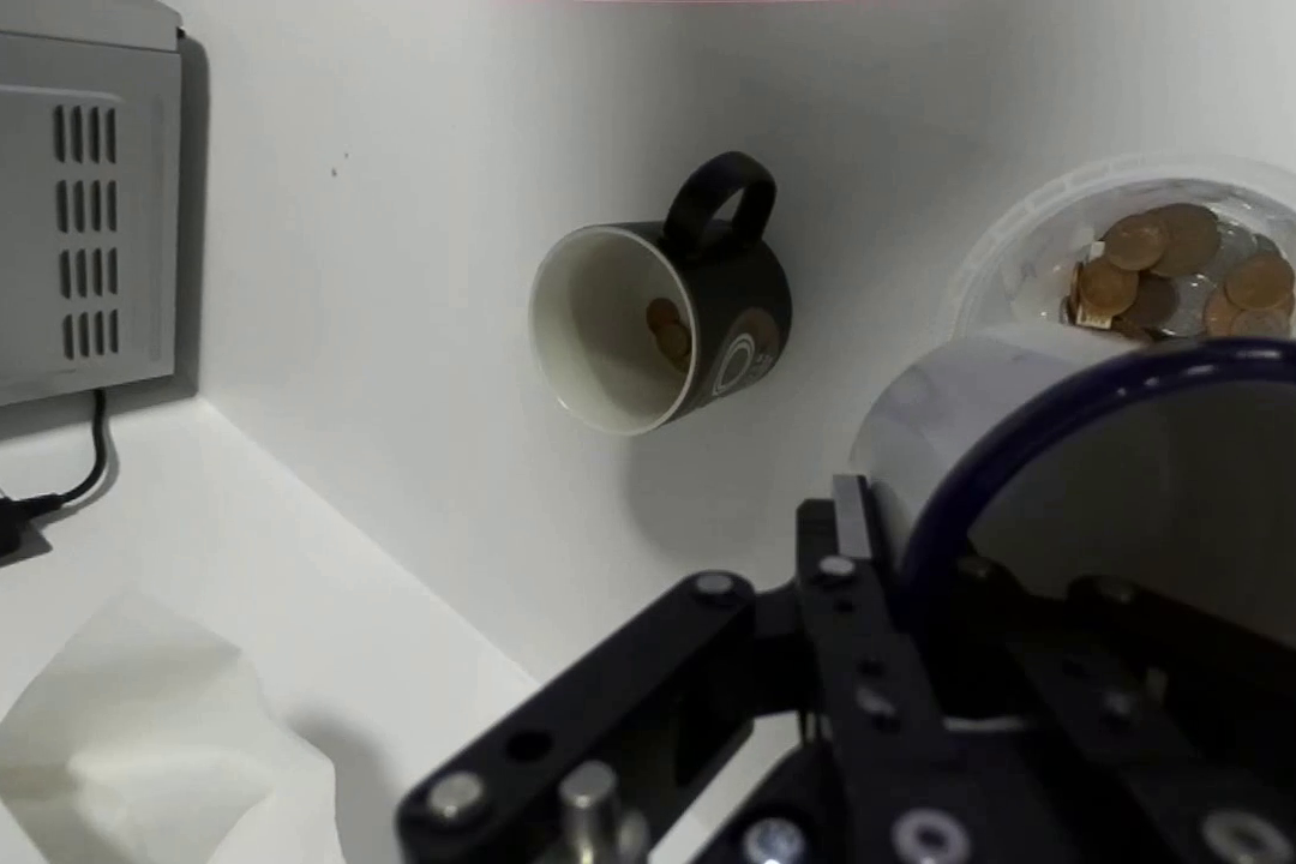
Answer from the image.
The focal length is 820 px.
Could you tell me how long the cup at x=629, y=283 is in the real world, in m?
Around 0.119 m
Would the cup at x=629, y=283 go between two walls 0.062 m apart? Write 1 for yes and 0 for no.
0
